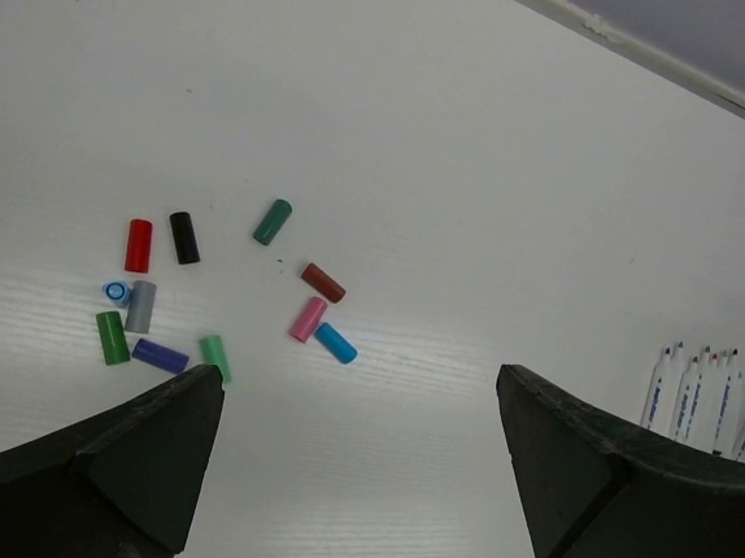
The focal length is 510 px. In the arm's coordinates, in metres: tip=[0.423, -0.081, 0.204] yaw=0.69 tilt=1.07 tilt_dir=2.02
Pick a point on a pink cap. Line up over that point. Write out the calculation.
Pink cap: pixel (310, 317)
Going straight down, the gripper lands at: (253, 380)
Offset right in the image ≈ 0.035 m
Offset up in the image ≈ 0.041 m
Image right, in the arm's axes = (cos(yaw), sin(yaw)) = (cos(0.69), sin(0.69)) = (0.771, 0.637)
Image up, in the arm's axes = (-sin(yaw), cos(yaw)) = (-0.637, 0.771)
Move = offset right × image right + offset up × image up = 0.035 × (0.771, 0.637) + 0.041 × (-0.637, 0.771) = (0.001, 0.054) m
New position = tip + move = (0.423, -0.081) + (0.001, 0.054) = (0.424, -0.027) m
Distance to move = √(0.001² + 0.054²) = 0.054 m
Already lined up (within 0.02 m)? 0.054 ≥ 0.02, so no
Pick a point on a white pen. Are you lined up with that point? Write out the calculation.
White pen: pixel (662, 370)
Going straight down, the gripper lands at: (253, 380)
Offset right in the image ≈ 0.365 m
Offset up in the image ≈ 0.006 m
Image right, in the arm's axes = (cos(yaw), sin(yaw)) = (cos(0.69), sin(0.69)) = (0.771, 0.637)
Image up, in the arm's axes = (-sin(yaw), cos(yaw)) = (-0.637, 0.771)
Move = offset right × image right + offset up × image up = 0.365 × (0.771, 0.637) + 0.006 × (-0.637, 0.771) = (0.278, 0.237) m
New position = tip + move = (0.423, -0.081) + (0.278, 0.237) = (0.701, 0.156) m
Distance to move = √(0.278² + 0.237²) = 0.365 m
Lined up (within 0.02 m)? 0.365 ≥ 0.02, so no
